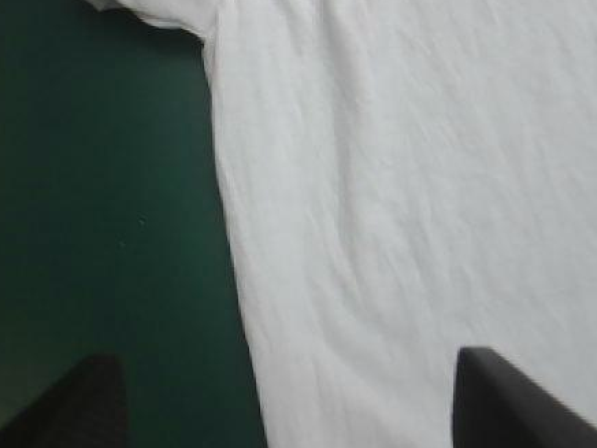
- What's the lateral misalignment of the T-shirt seen at (x=471, y=118) relative to the jaws?
- 0.087 m to the right
- Still short of the T-shirt seen at (x=471, y=118) after the jaws advance 0.41 m straight ahead? Reply YES or NO.
- NO
